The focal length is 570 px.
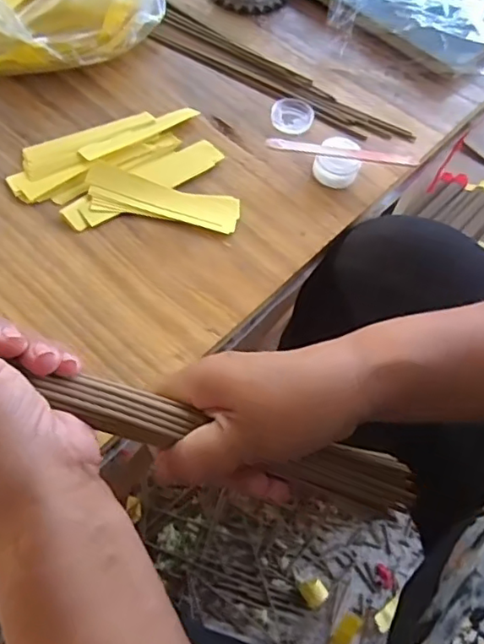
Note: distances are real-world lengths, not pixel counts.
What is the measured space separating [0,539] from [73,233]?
0.840 ft

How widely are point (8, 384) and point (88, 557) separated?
0.073m

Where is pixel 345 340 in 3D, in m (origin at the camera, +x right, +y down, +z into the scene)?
(0.051, 0.009, 0.288)

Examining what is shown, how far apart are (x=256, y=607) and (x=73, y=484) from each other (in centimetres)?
55.5

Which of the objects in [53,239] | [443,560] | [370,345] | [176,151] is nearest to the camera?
[370,345]

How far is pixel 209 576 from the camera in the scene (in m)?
0.709

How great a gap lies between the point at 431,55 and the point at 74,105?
33.5 cm

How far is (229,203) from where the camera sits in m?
0.450

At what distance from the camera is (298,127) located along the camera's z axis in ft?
1.639

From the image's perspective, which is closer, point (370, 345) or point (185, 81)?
point (370, 345)

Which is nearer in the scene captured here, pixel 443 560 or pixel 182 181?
pixel 443 560

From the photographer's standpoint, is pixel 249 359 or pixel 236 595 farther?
pixel 236 595

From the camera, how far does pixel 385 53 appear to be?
556mm

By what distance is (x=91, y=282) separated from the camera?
40.0 cm

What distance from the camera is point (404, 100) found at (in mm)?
535

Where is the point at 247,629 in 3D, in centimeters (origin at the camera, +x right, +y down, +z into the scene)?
(0.5, 35.7, 69.5)

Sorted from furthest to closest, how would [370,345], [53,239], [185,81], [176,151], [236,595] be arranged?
[236,595], [185,81], [176,151], [53,239], [370,345]

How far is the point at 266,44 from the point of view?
21.66 inches

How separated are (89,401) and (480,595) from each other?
0.174 m

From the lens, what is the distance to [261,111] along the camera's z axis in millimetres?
504

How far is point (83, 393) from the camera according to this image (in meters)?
0.256

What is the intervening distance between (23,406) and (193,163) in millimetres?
296

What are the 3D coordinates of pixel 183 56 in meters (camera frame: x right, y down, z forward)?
(-0.056, -0.255, 0.529)
